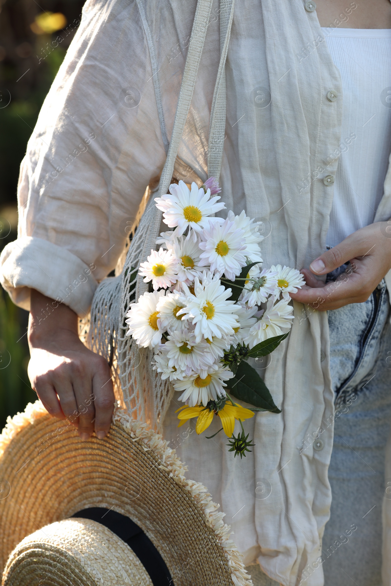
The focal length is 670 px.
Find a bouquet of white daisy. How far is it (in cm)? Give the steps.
Pixel: (211, 309)
Endpoints: (194, 184), (234, 454)
Size in pixels = √((234 - 194)² + (454 - 184)²) = 273 px
Actual size ≈ 27.2 cm
Distance = focal length · actual size / size in pixels = 670 · 27.2 / 273 = 66.8 cm
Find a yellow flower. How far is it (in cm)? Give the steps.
Pixel: (209, 416)
Endpoints: (178, 416), (253, 415)
Size in pixels = √((253 - 178)² + (416 - 415)²) = 75 px
Actual size ≈ 7.9 cm
Distance = focal length · actual size / size in pixels = 670 · 7.9 / 75 = 70.6 cm
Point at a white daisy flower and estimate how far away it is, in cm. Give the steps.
Pixel: (210, 308)
Endpoints: (204, 272), (218, 337)
Size in pixels = √((218 - 204)² + (337 - 272)²) = 66 px
Actual size ≈ 6.4 cm
Distance = focal length · actual size / size in pixels = 670 · 6.4 / 66 = 65.0 cm
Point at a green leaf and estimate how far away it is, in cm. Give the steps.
Pixel: (251, 388)
Endpoints: (236, 371), (274, 412)
Size in pixels = √((274 - 236)² + (412 - 371)²) = 56 px
Actual size ≈ 6.0 cm
Distance = focal length · actual size / size in pixels = 670 · 6.0 / 56 = 71.8 cm
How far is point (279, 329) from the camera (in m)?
0.69
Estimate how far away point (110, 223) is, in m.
0.76
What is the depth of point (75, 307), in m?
0.76
